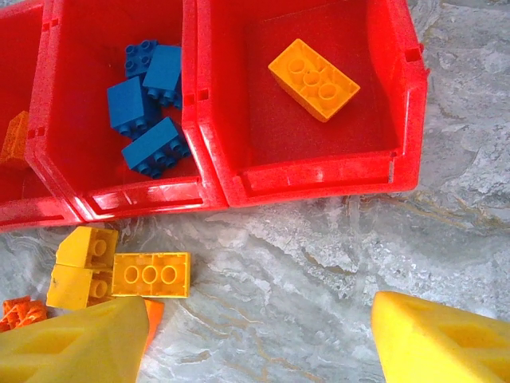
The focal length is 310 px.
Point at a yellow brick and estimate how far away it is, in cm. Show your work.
Location: (146, 274)
Edge pixels: (151, 253), (151, 296)
Apparent size = 296 - 253 = 43 px
Actual size ≈ 3.1 cm
Depth = focal length × actual size / apparent size = 310 × 3.1 / 43 = 22.3 cm
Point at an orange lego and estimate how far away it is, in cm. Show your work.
Location: (307, 76)
Edge pixels: (294, 99), (327, 61)
Apparent size = √((327 - 294)² + (99 - 61)²) = 50 px
Actual size ≈ 3.5 cm
Depth = focal length × actual size / apparent size = 310 × 3.5 / 50 = 21.7 cm
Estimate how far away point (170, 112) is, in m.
0.275
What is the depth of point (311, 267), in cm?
22.1
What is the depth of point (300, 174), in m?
0.194
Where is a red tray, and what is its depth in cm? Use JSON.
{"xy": [273, 155], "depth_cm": 24.2}
